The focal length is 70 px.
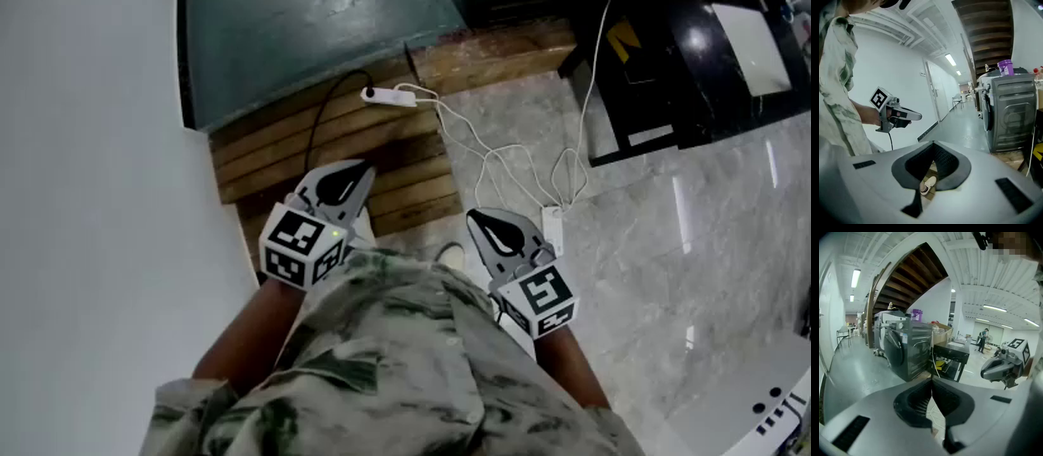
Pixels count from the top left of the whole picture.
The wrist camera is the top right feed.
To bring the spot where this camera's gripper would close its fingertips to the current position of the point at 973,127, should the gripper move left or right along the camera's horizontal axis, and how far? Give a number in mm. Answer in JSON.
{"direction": "right", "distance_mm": 985}

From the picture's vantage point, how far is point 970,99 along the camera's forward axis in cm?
428.0

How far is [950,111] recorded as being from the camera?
10.333 feet

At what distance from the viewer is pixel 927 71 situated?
1.913 m

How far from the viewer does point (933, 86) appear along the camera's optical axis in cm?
208.6

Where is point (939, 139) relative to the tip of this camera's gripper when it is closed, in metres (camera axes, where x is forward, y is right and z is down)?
(1.257, 0.194, 0.554)

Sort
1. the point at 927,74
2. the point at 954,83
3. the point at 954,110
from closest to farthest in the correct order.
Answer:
the point at 927,74, the point at 954,110, the point at 954,83

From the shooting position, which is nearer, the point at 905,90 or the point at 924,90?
the point at 905,90

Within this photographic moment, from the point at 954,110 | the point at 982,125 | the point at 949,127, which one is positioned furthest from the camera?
the point at 954,110

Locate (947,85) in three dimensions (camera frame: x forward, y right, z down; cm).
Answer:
(313.0, 82.3, -131.5)

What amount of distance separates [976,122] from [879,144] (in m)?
2.125

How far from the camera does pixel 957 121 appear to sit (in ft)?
6.261

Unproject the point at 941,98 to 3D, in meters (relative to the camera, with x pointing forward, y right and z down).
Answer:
(2.459, 0.408, -0.527)

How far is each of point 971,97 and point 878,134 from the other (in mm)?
5170

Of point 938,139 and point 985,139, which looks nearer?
point 985,139

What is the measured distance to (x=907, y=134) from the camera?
1.239 m

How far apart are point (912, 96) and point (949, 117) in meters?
1.602

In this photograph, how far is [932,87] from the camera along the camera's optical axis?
80.38 inches

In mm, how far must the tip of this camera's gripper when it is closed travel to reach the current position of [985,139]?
1281

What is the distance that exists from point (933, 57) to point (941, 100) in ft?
6.202

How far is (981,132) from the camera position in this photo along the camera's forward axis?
108.5cm

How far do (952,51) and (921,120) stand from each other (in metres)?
2.941

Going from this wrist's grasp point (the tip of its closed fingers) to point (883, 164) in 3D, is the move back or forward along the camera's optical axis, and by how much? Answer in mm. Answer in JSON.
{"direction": "back", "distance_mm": 64}

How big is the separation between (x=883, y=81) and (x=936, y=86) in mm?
1651

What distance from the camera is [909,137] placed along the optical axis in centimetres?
127.8

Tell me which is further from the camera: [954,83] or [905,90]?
[954,83]

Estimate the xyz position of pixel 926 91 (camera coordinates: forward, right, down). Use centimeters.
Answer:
(183.7, -13.3, -58.3)
